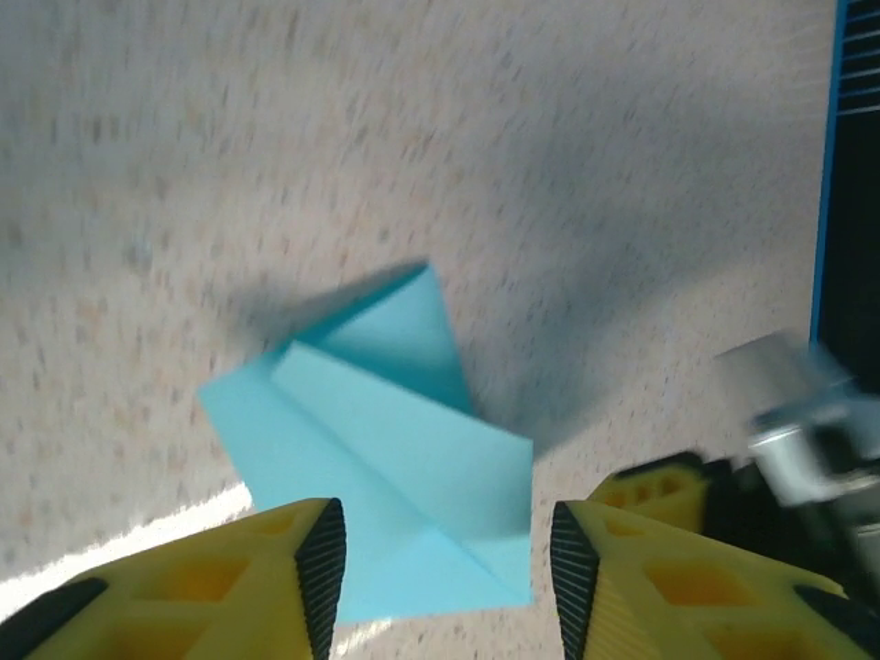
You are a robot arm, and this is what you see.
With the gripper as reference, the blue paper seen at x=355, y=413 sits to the left.
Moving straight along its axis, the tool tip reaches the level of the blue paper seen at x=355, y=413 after 3.6 inches.
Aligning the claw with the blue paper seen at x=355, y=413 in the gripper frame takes 1.3 inches left and 1.7 inches down.
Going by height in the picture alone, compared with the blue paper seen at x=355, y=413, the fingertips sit lower.
